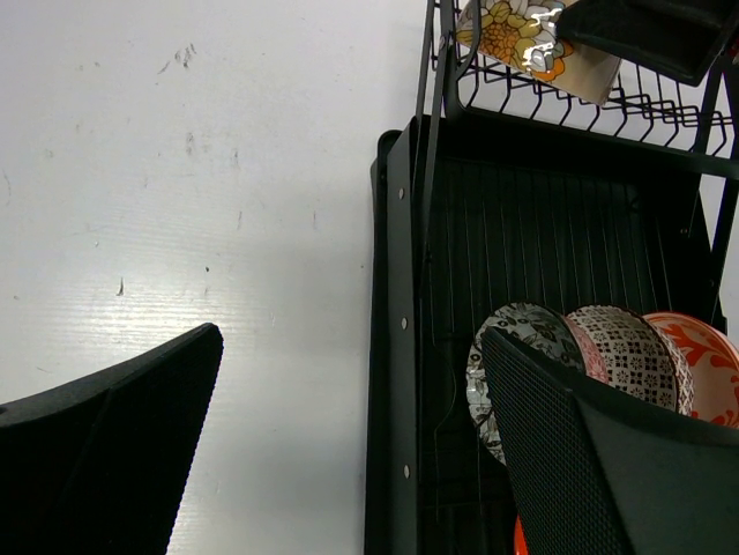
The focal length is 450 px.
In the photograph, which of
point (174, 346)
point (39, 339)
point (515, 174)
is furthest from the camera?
point (515, 174)

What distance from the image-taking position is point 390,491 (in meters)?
0.311

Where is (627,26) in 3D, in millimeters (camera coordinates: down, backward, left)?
(-128, -224, -130)

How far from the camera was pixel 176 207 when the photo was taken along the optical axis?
1.224ft

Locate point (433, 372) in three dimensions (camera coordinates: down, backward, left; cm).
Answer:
(7.7, -37.5, -5.5)

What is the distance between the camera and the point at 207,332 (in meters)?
0.137

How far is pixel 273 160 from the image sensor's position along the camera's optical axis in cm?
40.5

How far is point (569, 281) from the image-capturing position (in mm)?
429

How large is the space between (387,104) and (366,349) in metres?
0.243

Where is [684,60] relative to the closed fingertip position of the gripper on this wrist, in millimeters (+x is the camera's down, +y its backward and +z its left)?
(-122, -64, -157)

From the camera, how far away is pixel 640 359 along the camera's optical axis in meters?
0.350

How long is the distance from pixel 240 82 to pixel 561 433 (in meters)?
0.417

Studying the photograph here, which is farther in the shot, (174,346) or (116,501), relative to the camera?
(174,346)

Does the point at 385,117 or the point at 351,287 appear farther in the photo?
the point at 385,117

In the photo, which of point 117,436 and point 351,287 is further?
point 351,287

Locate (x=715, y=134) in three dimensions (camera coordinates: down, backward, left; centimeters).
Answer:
(-13.4, -41.1, -32.0)

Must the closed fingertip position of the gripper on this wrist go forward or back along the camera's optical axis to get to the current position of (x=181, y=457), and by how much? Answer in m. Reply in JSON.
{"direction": "back", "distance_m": 0.030}

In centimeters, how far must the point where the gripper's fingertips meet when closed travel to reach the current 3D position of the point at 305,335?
23.7

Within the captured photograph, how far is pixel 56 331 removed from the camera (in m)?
0.330

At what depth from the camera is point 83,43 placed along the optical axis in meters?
0.380

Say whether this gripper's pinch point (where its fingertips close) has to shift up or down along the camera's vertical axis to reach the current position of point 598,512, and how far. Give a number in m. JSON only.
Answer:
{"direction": "down", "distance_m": 0.020}

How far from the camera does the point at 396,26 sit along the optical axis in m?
0.474

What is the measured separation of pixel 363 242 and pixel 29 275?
262mm

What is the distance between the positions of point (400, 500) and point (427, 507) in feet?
0.227

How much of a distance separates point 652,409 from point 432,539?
319mm

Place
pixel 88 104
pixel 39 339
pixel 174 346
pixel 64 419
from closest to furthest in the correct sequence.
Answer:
pixel 64 419, pixel 174 346, pixel 39 339, pixel 88 104

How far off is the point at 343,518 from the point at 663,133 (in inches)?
22.28
